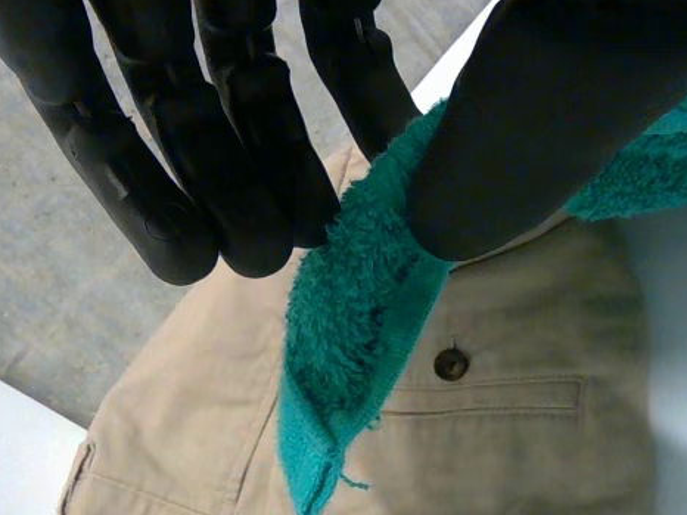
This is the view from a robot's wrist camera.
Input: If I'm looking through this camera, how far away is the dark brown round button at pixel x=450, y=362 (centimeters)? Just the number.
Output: 27.3
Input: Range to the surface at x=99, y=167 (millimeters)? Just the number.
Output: 114
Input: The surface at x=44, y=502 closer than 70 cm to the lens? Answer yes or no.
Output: Yes
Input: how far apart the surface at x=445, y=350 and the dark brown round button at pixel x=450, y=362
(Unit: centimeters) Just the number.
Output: 0.8
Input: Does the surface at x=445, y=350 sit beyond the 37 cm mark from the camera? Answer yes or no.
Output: No
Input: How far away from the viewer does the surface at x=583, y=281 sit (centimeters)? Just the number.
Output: 25.9
